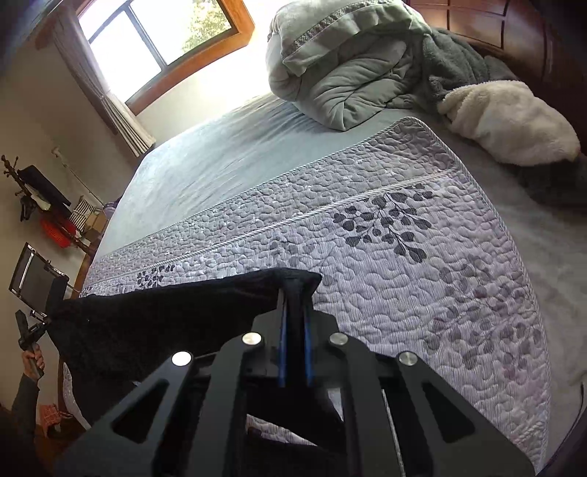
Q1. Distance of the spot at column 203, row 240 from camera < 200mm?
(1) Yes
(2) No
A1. (2)

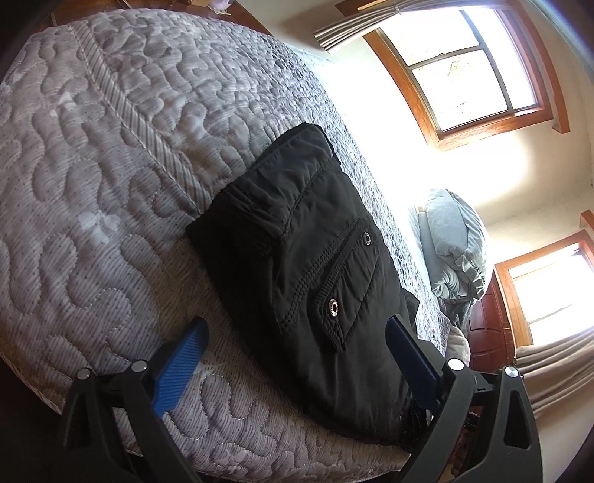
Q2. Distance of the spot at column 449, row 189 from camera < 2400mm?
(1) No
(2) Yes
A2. (2)

